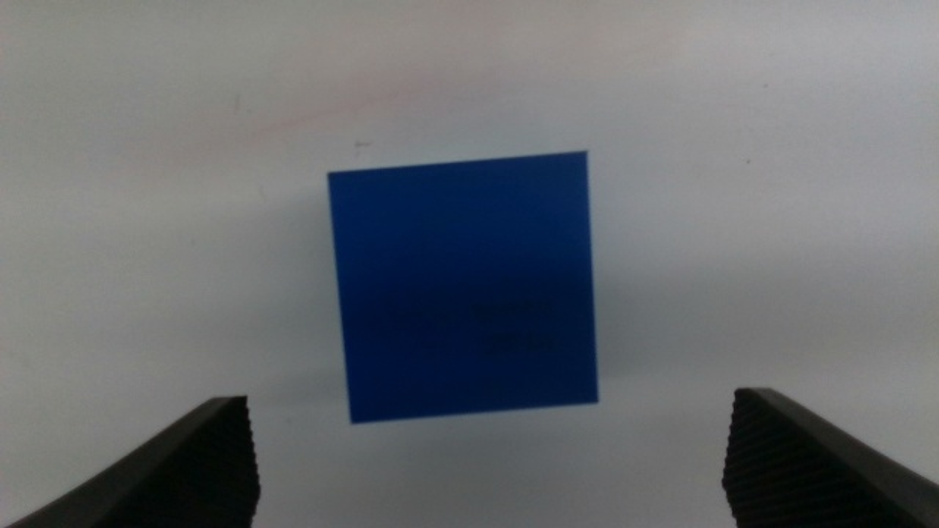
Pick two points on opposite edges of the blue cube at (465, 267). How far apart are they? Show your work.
Real size ≈ 5.0 cm
Edge pixels: (457, 163), (478, 413)
Size in pixels = sqrt((478 - 457)^2 + (413 - 163)^2) = 251 px
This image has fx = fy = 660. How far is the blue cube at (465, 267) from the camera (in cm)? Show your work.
Distance from the camera = focal length * real size / size in pixels = 660 * 5.0 / 251 = 13.1 cm
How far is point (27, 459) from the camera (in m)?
0.178
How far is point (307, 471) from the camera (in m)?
0.179
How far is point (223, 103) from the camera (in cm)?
16.8
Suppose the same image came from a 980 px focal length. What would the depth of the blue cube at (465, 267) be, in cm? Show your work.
Distance from the camera = focal length * real size / size in pixels = 980 * 5.0 / 251 = 19.5 cm
